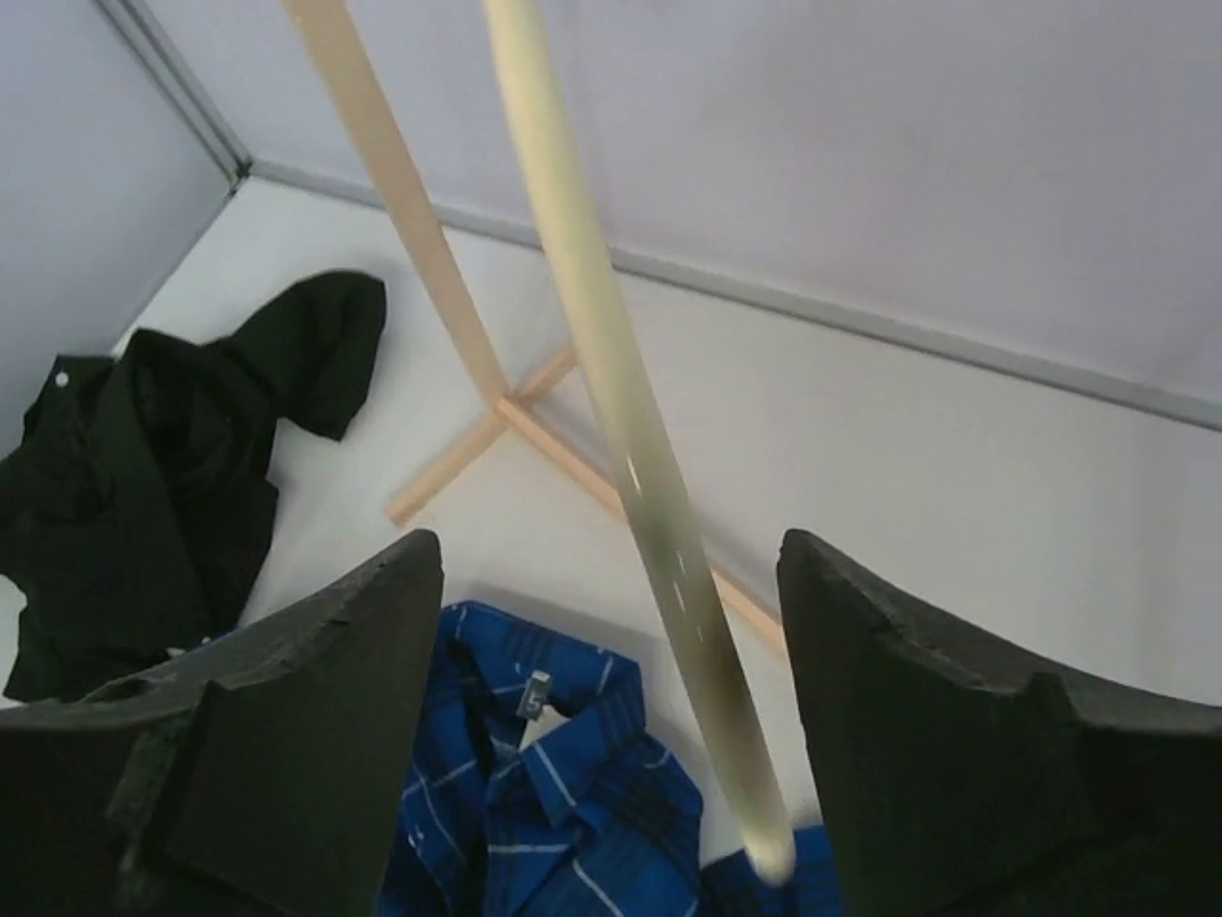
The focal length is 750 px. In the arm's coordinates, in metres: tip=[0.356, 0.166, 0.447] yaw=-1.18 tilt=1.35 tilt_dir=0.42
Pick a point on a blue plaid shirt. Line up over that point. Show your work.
Blue plaid shirt: at (579, 822)
Going straight down, the gripper lands at: (681, 741)
Offset right in the picture: about -0.065 m
Offset up in the picture: about -0.053 m
Picture right, in the arm's axes = (cos(yaw), sin(yaw)) = (cos(-1.18), sin(-1.18)) = (0.381, -0.925)
Picture up, in the arm's axes = (-sin(yaw), cos(yaw)) = (0.925, 0.381)
Move = offset right * picture right + offset up * picture up = -0.065 * (0.381, -0.925) + (-0.053) * (0.925, 0.381) = (-0.074, 0.040) m
Goal = tip + move = (0.356, 0.166) + (-0.074, 0.040) = (0.282, 0.206) m
Length of the move = sqrt((-0.074)^2 + 0.040^2) = 0.084 m
Lined up before moving (within 0.02 m)? 0.084 >= 0.02, so no
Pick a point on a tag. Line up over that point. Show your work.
Tag: at (537, 692)
Going straight down, the gripper lands at: (681, 741)
Offset right in the picture: about -0.101 m
Offset up in the picture: about 0.032 m
Picture right, in the arm's axes = (cos(yaw), sin(yaw)) = (cos(-1.18), sin(-1.18)) = (0.381, -0.925)
Picture up, in the arm's axes = (-sin(yaw), cos(yaw)) = (0.925, 0.381)
Move = offset right * picture right + offset up * picture up = -0.101 * (0.381, -0.925) + 0.032 * (0.925, 0.381) = (-0.009, 0.106) m
Goal = tip + move = (0.356, 0.166) + (-0.009, 0.106) = (0.347, 0.272) m
Length of the move = sqrt((-0.009)^2 + 0.106^2) = 0.106 m
Lined up before moving (within 0.02 m)? 0.106 >= 0.02, so no
